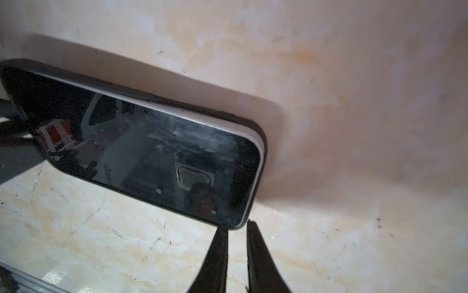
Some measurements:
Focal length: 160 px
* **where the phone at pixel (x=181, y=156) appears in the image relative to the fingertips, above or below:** above
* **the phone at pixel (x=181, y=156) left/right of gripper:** left
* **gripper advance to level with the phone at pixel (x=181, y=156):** 19 millimetres
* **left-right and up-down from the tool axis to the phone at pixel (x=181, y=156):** 31 millimetres left, 39 millimetres up
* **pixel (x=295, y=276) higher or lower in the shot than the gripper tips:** lower
